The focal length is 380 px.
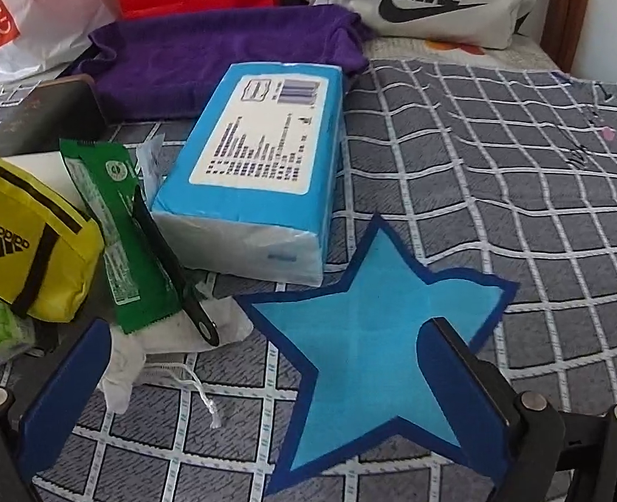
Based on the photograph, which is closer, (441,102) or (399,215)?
(399,215)

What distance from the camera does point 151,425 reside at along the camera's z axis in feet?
0.55

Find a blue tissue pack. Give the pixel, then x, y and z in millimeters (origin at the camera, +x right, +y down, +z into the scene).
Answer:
(262, 171), at (-24, -42, 192)

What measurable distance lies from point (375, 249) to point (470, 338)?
0.08 meters

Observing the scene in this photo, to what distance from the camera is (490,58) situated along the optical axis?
39.4 cm

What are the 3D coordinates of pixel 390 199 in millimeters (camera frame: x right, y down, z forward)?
(58, -35, 256)

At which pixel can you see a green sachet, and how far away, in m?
[117, 237], 0.186 m

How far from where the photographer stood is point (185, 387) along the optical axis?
0.18 metres

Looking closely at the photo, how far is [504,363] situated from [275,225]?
0.14 metres

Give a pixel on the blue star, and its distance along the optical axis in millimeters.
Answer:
[371, 346], 191 millimeters

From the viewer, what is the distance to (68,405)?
0.242 feet

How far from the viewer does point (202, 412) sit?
174mm

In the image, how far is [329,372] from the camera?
0.18 meters

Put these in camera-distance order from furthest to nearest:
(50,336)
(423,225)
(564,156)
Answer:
(564,156)
(423,225)
(50,336)

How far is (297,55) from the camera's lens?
37.4 cm

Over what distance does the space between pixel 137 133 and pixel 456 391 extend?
0.33m

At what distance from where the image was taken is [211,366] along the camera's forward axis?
7.29 inches

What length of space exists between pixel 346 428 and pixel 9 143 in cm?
30.4

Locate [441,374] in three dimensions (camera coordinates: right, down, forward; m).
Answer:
(0.039, 0.036, 0.099)

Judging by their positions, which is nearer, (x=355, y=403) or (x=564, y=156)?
(x=355, y=403)
